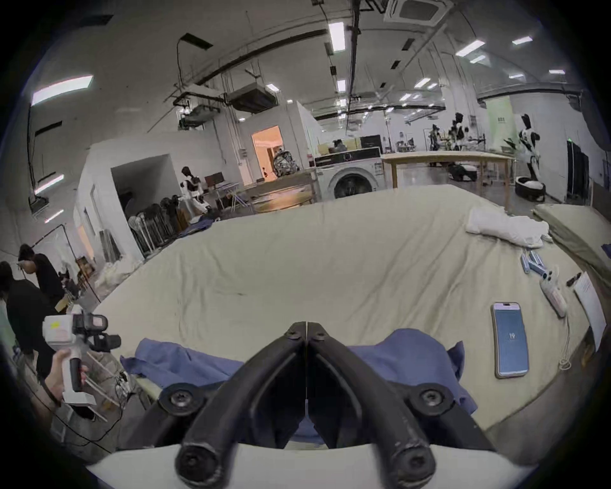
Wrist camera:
Pick the farther one: the surface at (437,268) or the surface at (179,107).

surface at (179,107)

The surface at (229,362) and the surface at (295,316): which one is nearer to the camera?

surface at (229,362)

Would you say the surface at (255,258) lies more than 1000 millimetres from where the camera is? Reply YES or NO.

NO

Which is closer: the surface at (153,195), the surface at (300,221)?

surface at (300,221)

For the log: distance between the surface at (179,107) and the surface at (295,316) (mm)? Digits only.

6985

How far apart are the surface at (437,268) and the surface at (255,258) in real space, point to point (mm)? Digits only.

559

